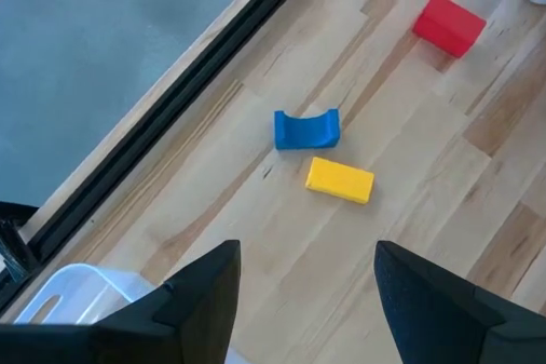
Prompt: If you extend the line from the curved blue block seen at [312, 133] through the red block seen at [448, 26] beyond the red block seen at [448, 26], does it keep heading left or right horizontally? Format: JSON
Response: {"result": "right"}

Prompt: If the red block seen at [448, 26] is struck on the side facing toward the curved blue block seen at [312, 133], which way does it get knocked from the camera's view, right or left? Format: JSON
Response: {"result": "right"}

